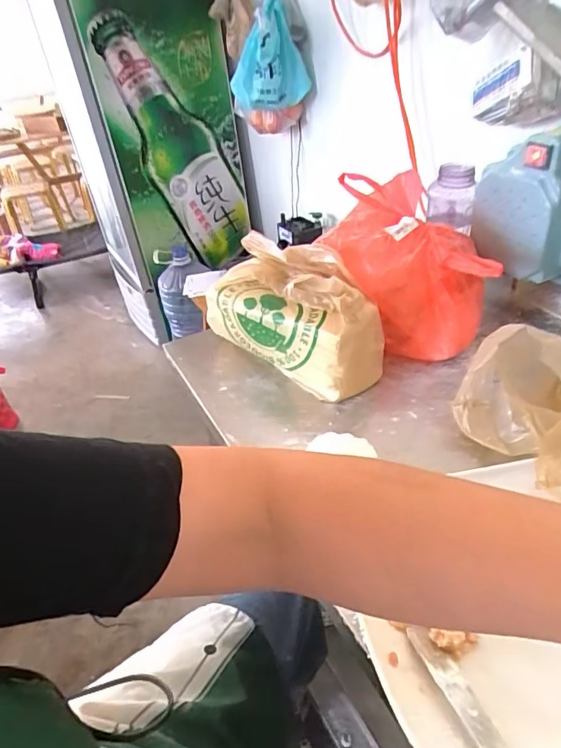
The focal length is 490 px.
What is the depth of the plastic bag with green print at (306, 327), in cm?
64.2
